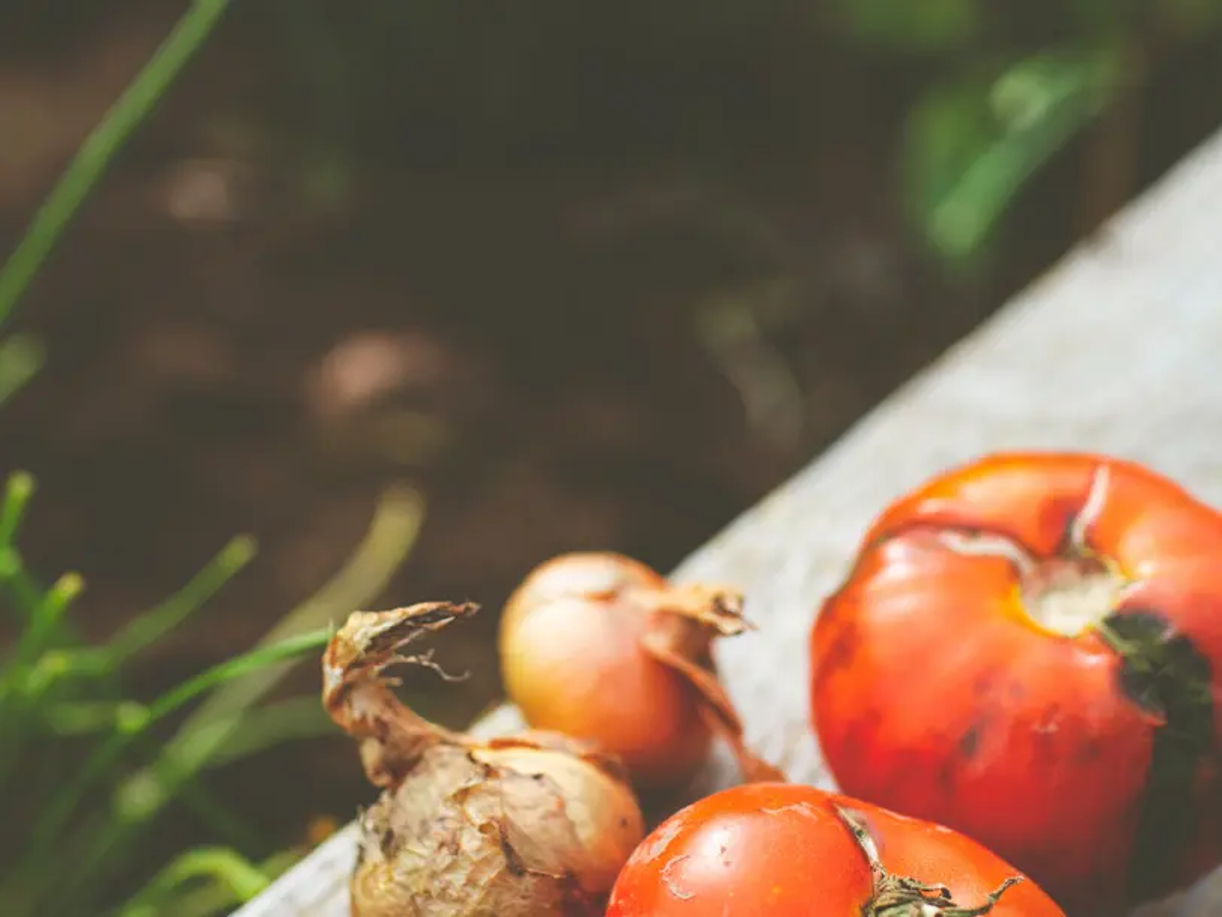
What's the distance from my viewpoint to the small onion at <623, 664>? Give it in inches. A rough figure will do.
about 18 inches
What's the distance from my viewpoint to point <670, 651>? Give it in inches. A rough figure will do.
about 18 inches
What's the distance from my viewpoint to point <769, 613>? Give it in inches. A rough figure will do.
about 22 inches
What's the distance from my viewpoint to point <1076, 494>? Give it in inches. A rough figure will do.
about 18 inches
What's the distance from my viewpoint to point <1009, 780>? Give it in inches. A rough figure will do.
about 17 inches
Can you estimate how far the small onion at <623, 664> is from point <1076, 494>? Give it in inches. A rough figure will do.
about 4 inches
